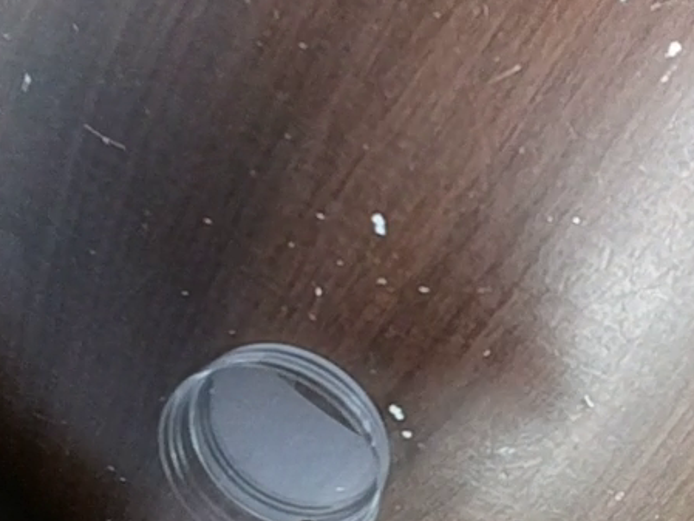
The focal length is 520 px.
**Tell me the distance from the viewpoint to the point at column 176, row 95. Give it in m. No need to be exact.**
0.14 m

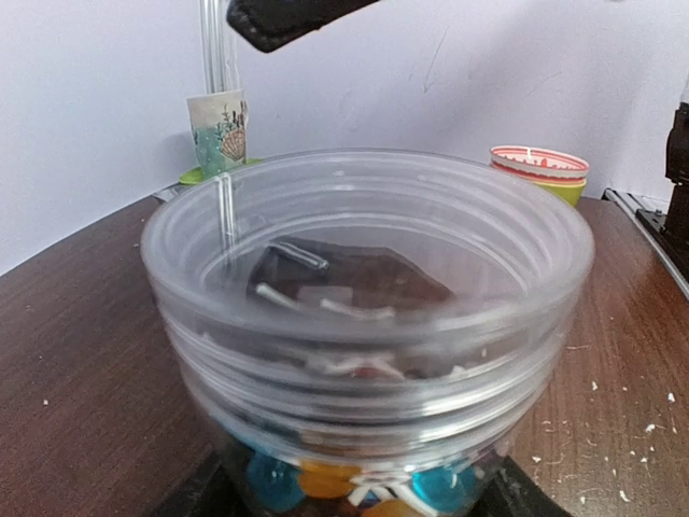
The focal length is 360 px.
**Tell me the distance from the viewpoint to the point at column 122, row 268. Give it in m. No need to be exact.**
0.30 m

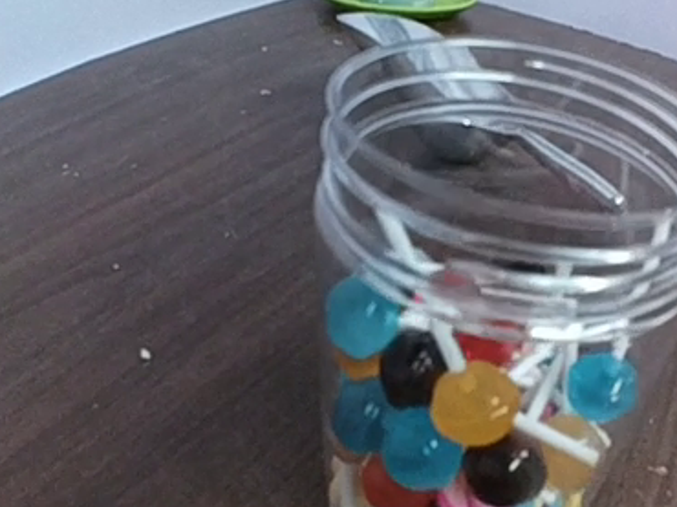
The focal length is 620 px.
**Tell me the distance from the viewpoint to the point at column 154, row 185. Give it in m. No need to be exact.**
0.29 m

